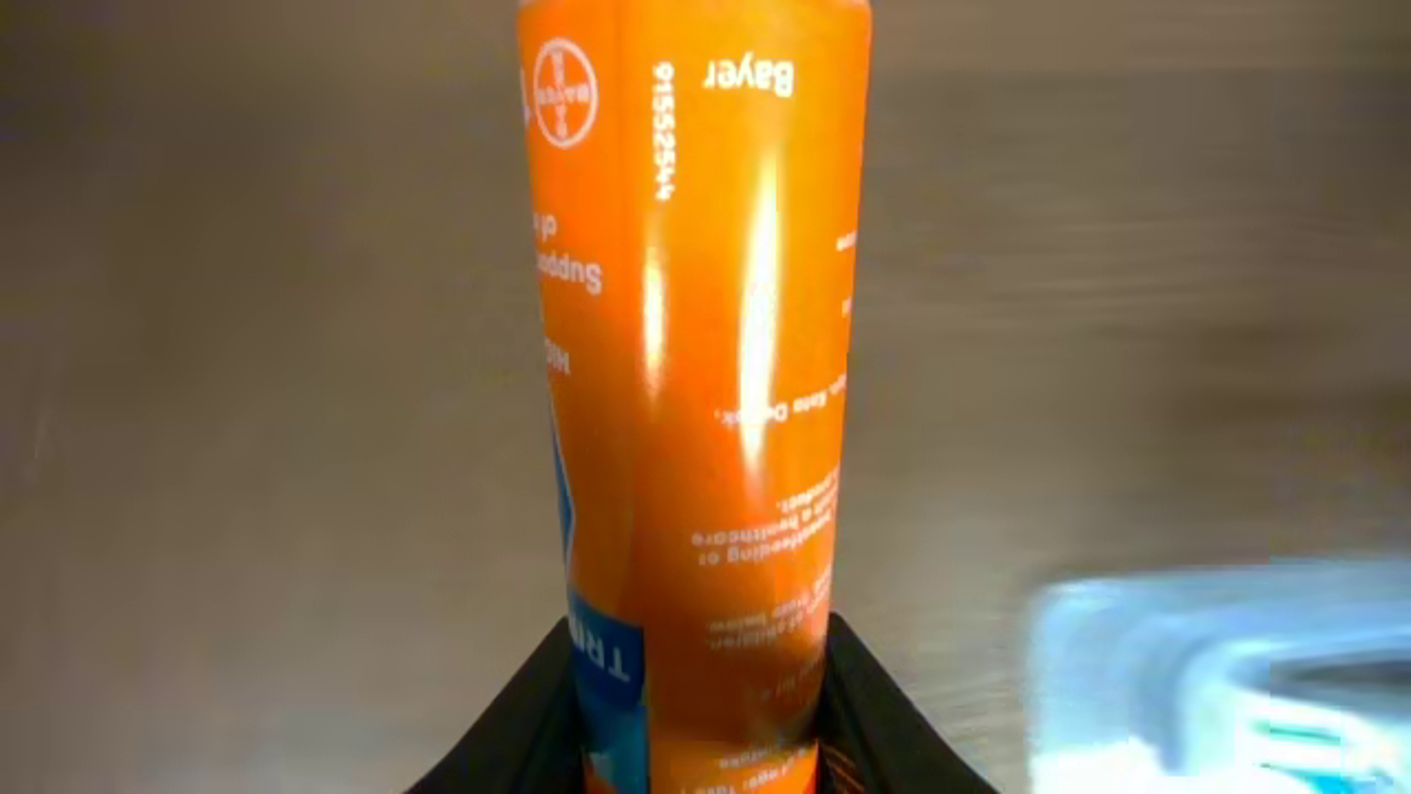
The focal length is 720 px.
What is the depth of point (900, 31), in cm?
26.9
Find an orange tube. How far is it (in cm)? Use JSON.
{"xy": [697, 95], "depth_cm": 5.2}
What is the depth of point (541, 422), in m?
0.254
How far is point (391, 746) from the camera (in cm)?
24.7
